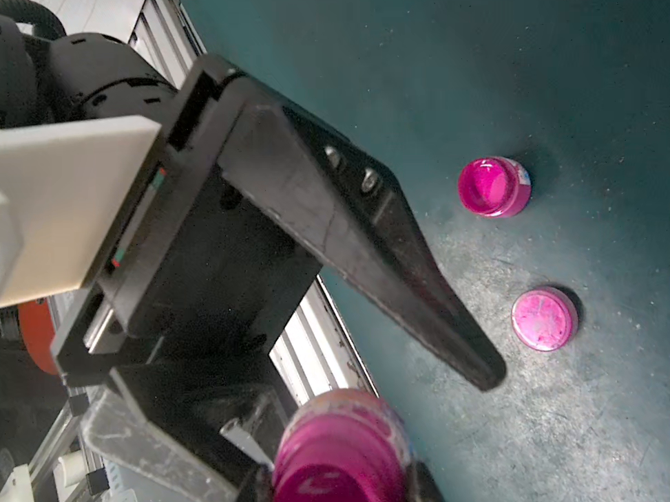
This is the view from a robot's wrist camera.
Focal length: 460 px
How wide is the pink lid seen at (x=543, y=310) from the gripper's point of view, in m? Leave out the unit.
0.034
